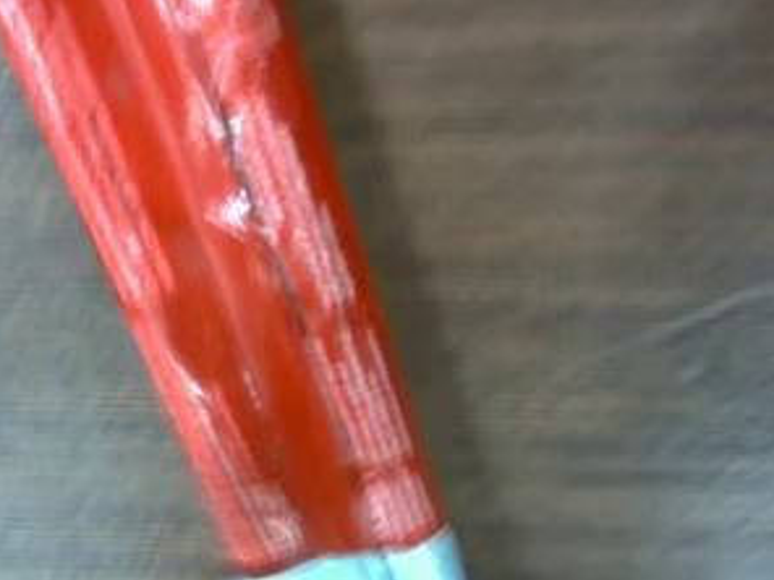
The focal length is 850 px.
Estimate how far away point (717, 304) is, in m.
0.099
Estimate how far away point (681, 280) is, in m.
0.098
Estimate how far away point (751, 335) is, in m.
0.100
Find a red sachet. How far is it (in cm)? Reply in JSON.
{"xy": [137, 14], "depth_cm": 8.4}
